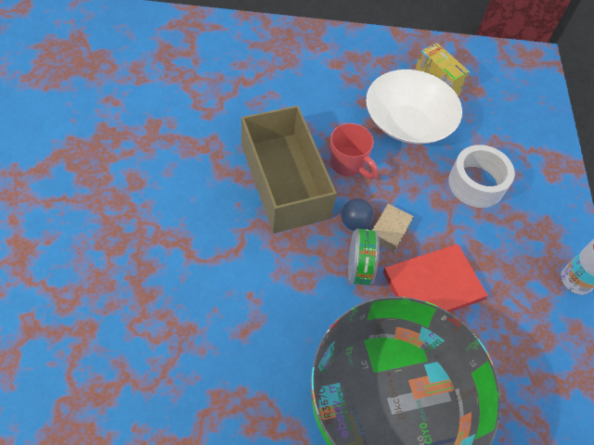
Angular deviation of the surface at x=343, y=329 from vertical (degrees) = 9
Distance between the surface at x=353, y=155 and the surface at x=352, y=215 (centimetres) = 16
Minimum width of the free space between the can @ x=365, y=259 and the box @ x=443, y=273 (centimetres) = 2
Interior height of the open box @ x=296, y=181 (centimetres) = 7
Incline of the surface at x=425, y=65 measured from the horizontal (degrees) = 90
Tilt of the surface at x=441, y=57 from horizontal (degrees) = 0
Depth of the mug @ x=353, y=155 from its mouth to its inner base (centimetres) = 6
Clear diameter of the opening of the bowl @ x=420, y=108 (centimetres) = 17
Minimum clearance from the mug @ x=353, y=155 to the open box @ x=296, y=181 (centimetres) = 3
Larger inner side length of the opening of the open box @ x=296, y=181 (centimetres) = 18
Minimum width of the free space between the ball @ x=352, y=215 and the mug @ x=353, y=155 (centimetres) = 5
